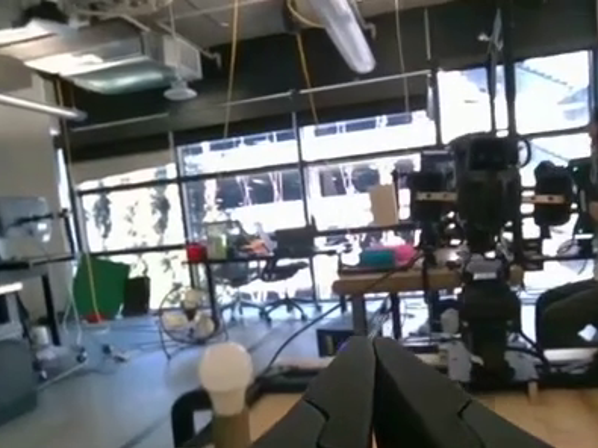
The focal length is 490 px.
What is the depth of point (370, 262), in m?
2.323
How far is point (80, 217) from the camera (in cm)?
510.6
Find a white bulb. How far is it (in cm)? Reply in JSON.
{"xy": [226, 370], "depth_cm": 51.5}
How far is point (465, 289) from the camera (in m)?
0.710
